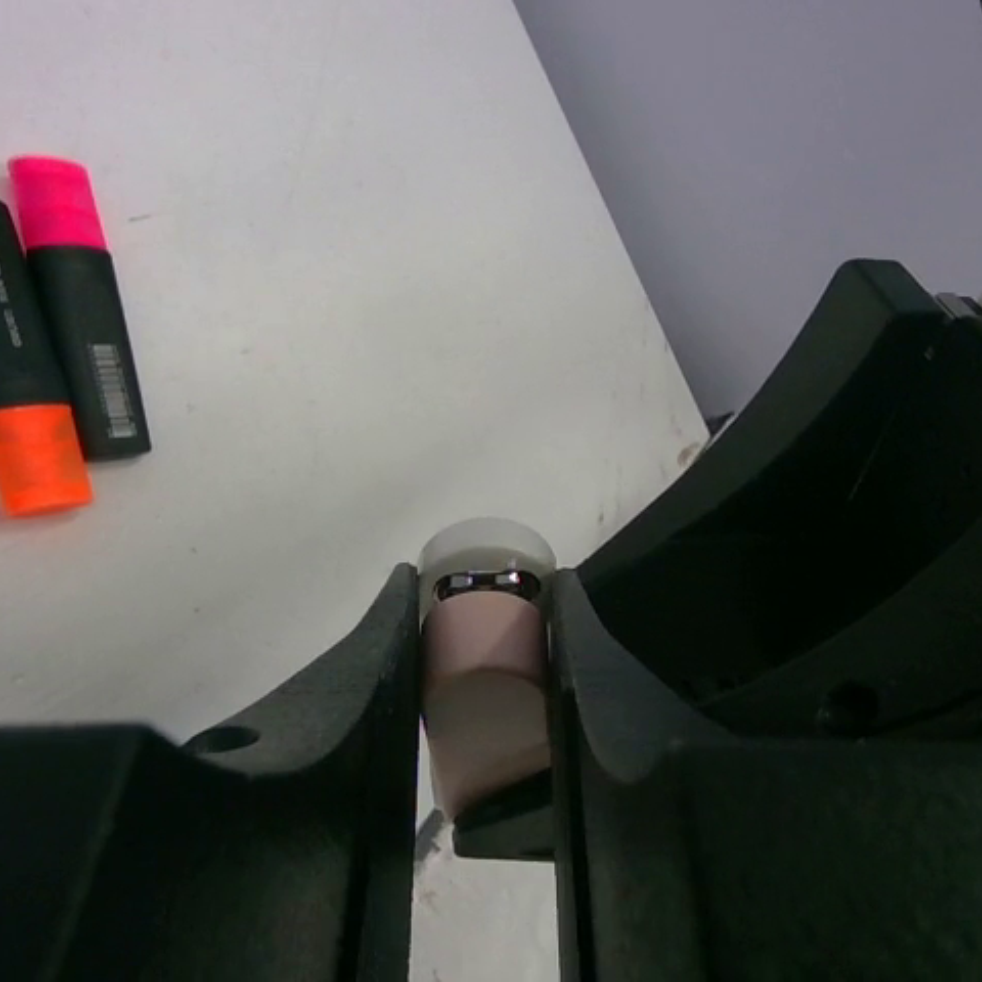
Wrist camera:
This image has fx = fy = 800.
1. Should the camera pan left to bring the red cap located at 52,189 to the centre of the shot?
yes
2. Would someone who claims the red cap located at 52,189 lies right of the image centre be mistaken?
yes
